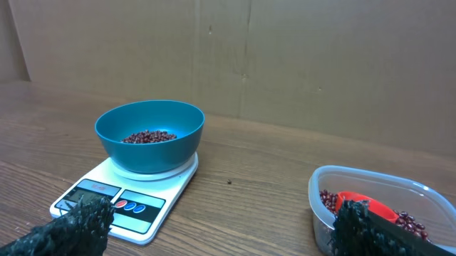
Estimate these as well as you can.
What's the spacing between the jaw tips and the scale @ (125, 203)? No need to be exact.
It's 11 inches.
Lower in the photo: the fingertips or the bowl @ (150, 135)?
The fingertips are lower in the photo.
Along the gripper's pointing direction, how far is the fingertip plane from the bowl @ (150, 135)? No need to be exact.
Around 12 inches to go.
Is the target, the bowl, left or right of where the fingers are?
Pretty sure it's left.
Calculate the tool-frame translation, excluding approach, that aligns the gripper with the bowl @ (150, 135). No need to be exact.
It's 5 inches left and 5 inches down in the gripper's frame.
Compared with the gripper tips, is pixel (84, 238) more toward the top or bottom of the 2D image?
Pixel (84, 238) is closer to the bottom edge than the gripper tips.
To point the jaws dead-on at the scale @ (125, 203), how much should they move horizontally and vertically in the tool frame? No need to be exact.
It's 5 inches left and 6 inches down.
